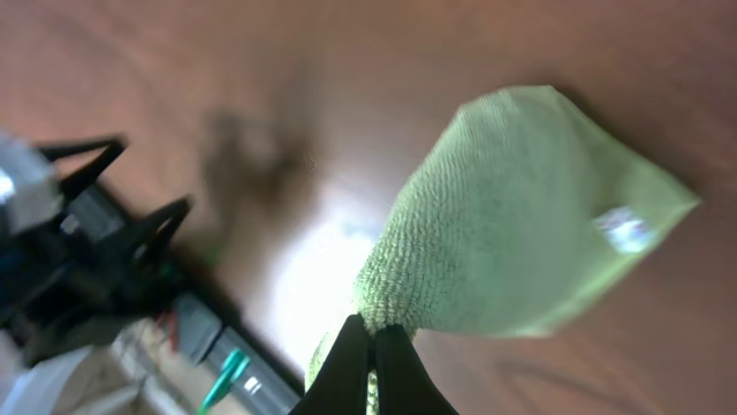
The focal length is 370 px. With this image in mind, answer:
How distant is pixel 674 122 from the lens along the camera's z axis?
0.284 m

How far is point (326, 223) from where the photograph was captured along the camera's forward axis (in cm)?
39.1

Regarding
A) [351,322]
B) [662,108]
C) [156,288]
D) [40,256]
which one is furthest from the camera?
[156,288]

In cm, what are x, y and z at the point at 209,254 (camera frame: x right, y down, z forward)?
(-18.8, 5.8, 44.9)

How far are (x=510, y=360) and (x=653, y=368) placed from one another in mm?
106

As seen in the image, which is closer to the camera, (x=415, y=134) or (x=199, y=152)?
(x=415, y=134)

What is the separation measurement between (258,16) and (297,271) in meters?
0.285

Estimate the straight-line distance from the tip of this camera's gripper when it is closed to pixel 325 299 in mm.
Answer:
310

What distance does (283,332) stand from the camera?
415mm

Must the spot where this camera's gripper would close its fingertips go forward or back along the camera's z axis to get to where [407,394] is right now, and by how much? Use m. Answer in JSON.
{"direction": "back", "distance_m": 0.035}

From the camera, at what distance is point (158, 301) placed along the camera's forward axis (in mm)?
411

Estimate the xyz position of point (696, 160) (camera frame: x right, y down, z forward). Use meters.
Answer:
(0.250, -0.034, 0.280)

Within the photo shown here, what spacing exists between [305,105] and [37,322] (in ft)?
0.968

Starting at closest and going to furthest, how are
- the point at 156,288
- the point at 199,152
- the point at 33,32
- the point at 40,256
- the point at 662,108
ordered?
the point at 40,256, the point at 662,108, the point at 156,288, the point at 199,152, the point at 33,32

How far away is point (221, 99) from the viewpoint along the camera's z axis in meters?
0.433

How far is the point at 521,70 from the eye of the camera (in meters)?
0.320

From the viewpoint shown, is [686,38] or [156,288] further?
[156,288]

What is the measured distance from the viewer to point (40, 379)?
0.330 m

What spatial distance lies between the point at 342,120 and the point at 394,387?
34.0cm

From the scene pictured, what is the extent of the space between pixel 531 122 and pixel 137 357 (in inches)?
21.47

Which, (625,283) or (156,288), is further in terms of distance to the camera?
(156,288)

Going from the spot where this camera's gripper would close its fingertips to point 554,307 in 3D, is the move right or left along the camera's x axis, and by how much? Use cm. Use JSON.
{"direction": "right", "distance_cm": 15.8}

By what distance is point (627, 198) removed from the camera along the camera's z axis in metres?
0.286

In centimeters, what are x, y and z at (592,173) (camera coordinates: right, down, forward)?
(17.8, -2.5, 29.1)

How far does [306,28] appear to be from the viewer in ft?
1.284

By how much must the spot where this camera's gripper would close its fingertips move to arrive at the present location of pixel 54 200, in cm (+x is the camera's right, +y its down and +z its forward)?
(-20.8, -3.9, 15.3)

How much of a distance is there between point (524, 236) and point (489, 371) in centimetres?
14.0
